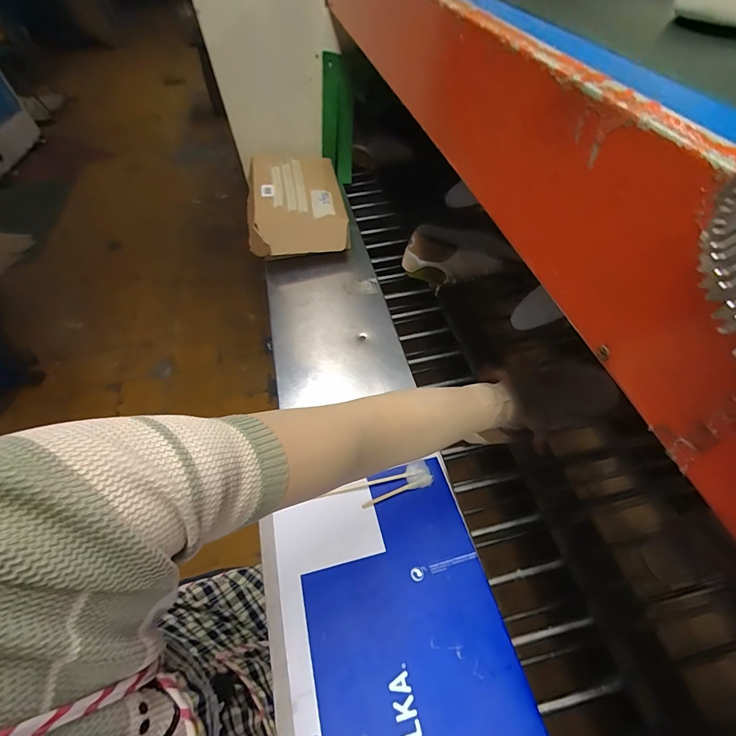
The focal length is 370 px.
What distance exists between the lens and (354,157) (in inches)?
46.54

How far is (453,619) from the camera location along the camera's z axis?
1.411 ft

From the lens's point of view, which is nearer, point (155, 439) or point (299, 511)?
point (155, 439)

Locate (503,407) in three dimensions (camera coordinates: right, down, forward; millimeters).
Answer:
(160, 47, 440)

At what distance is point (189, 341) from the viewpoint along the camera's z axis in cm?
194.9

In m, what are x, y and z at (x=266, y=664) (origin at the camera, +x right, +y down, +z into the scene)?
(-0.117, 0.341, 0.426)

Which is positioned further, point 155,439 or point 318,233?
point 318,233

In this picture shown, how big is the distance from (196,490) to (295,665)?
1.081ft

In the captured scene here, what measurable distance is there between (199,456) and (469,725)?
0.41m

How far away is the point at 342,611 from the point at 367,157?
4.073 feet

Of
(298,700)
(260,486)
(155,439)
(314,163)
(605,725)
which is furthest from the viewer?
(314,163)

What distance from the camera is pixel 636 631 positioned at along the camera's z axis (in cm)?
63.3

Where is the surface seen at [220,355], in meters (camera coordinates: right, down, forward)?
(-0.775, -0.067, 1.952)

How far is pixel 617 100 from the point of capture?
0.535 feet

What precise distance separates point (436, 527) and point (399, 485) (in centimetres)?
7.3

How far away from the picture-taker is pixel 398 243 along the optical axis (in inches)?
39.11

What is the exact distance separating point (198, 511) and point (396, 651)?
1.116 ft

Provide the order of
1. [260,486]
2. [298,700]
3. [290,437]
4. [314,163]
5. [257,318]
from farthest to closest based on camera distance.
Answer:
[257,318], [314,163], [298,700], [290,437], [260,486]

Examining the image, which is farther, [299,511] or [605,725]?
[605,725]

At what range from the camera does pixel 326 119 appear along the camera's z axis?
1020 mm

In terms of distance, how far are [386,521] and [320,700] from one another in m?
0.20

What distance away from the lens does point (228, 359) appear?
1951 mm

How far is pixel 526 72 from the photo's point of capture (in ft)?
1.97
